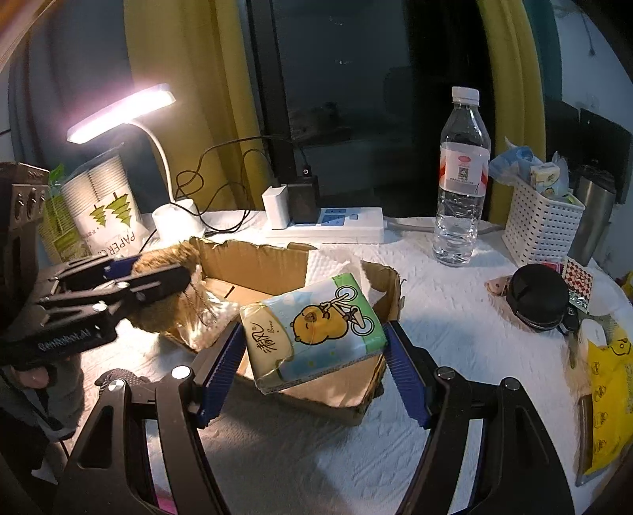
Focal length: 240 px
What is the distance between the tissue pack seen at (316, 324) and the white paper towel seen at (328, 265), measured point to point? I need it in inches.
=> 4.4 inches
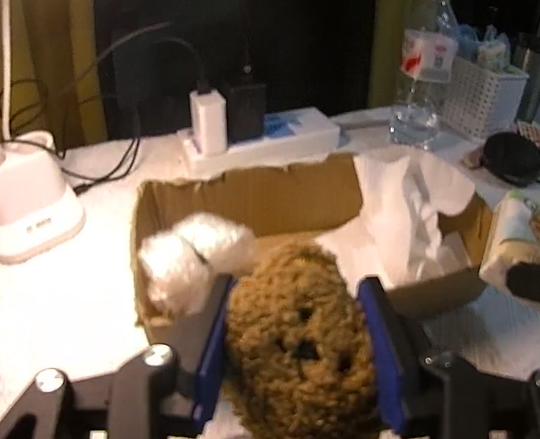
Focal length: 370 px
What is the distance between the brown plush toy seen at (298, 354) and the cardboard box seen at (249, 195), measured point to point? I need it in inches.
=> 8.3 inches
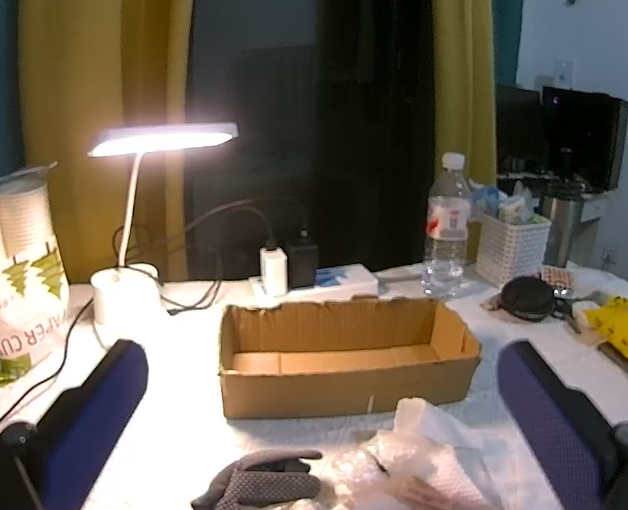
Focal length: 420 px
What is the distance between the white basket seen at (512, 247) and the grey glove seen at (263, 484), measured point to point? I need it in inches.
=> 21.1 inches
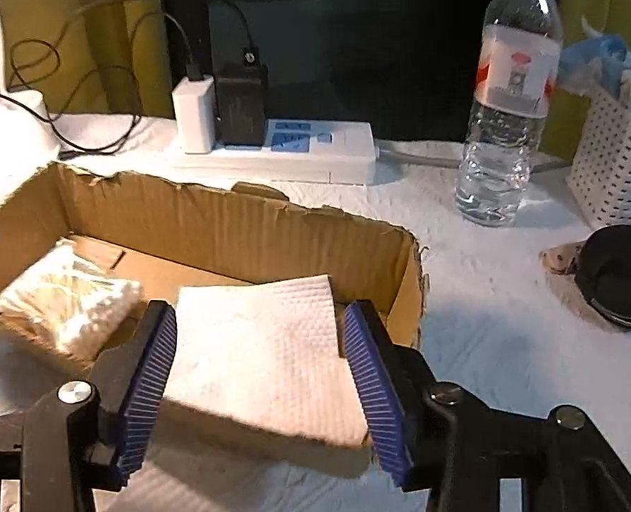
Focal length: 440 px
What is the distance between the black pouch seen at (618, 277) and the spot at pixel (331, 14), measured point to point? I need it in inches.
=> 26.9 inches
